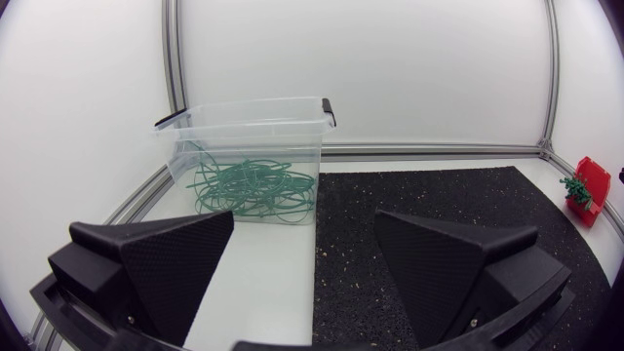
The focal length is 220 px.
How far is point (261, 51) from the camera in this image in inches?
19.41

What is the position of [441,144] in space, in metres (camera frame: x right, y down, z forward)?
(0.397, -0.041, 0.545)

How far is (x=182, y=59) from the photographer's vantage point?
49.7 centimetres

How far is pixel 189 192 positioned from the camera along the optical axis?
339 millimetres

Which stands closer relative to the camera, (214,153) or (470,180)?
(214,153)

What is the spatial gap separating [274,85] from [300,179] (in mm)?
316

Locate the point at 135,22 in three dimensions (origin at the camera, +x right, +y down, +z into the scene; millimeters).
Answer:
(-375, -304, 314)

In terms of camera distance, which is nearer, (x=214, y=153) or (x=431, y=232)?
(x=431, y=232)

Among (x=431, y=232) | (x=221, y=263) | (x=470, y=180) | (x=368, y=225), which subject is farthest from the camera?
(x=470, y=180)

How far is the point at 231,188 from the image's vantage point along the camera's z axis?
1.063ft

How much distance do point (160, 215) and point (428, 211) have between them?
50.1cm

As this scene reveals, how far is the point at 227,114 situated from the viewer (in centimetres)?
43.6

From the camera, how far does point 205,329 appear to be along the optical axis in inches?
6.97

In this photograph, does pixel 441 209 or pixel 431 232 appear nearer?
pixel 431 232

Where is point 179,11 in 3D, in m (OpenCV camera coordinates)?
(-0.330, -0.398, 0.428)

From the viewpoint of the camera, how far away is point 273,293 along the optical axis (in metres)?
0.23

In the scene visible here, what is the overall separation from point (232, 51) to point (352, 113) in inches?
13.71

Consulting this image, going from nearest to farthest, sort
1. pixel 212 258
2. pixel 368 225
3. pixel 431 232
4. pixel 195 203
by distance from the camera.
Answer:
1. pixel 431 232
2. pixel 212 258
3. pixel 368 225
4. pixel 195 203

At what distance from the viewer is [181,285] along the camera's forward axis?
0.06 meters

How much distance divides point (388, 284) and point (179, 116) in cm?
43.6

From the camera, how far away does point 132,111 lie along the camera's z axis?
0.37 meters

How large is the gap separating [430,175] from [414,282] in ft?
1.46

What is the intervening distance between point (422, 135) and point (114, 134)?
753 millimetres
